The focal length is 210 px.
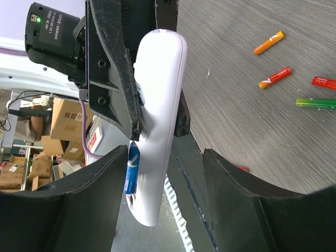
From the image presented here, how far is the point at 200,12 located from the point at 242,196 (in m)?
0.454

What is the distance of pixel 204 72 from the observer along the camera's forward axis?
0.393 m

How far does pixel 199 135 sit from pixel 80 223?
32.1 centimetres

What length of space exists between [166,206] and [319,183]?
0.277m

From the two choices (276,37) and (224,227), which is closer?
(224,227)

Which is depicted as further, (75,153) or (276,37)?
(75,153)

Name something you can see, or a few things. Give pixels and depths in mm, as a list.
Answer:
- blue battery [133,169]: 143 mm
- remote control [157,131]: 121 mm

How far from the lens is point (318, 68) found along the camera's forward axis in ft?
0.780

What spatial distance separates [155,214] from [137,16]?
0.511 feet

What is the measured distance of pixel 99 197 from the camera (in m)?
0.089

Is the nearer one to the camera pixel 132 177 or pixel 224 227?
pixel 224 227

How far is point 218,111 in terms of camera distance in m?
0.352

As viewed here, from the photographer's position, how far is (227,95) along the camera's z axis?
1.116 feet

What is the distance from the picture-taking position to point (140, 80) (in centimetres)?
11.8

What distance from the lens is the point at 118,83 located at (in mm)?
131

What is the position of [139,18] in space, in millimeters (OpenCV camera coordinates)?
(-23, -87, 166)

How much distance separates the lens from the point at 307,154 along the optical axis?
0.233m

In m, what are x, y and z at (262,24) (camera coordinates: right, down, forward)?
(0.142, -0.153, 0.308)
